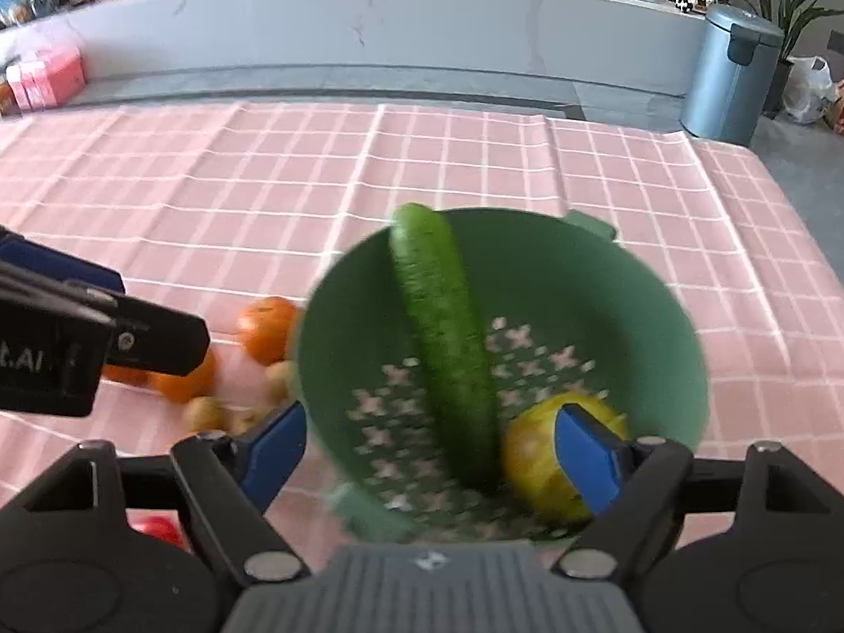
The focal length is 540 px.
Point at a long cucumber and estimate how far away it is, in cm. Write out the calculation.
Pixel: (426, 258)
Endpoints: (414, 203), (487, 489)
Size in the image = sqrt((487 - 414)^2 + (489 - 203)^2) = 295 px
Real size ≈ 15.5 cm
Depth = focal length * real size / size in the image = 540 * 15.5 / 295 = 28.4 cm
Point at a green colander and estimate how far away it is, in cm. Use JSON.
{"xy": [573, 313], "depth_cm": 32.1}
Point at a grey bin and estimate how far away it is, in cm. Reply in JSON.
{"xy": [740, 42], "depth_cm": 117.0}
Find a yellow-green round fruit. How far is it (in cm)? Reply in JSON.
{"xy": [533, 471], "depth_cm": 22.7}
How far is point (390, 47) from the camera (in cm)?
163.1
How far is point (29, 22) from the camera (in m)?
1.54
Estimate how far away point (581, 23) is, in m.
1.51
